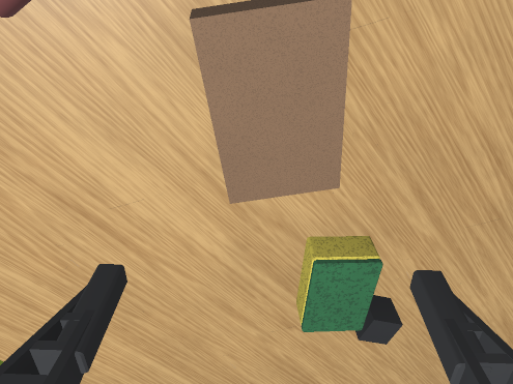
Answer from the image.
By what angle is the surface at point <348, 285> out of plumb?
Roughly 90°
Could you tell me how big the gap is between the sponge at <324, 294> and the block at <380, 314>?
Roughly 0.7 centimetres
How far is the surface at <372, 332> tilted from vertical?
Roughly 89°
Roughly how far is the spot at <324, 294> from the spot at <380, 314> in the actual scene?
Roughly 7.7 centimetres
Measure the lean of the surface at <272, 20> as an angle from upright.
Roughly 80°
